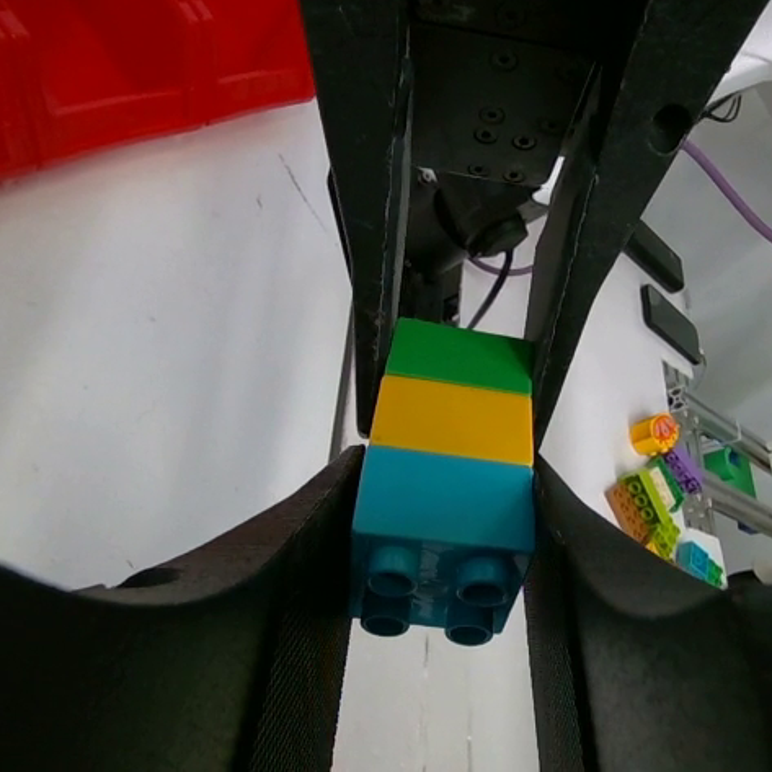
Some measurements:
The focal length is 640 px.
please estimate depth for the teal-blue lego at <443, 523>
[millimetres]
108 millimeters
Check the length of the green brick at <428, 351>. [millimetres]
30 millimeters
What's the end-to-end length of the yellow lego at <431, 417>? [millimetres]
31 millimeters
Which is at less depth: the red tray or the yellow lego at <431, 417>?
the yellow lego
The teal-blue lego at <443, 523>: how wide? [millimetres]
30 millimeters
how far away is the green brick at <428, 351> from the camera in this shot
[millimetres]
137 millimeters
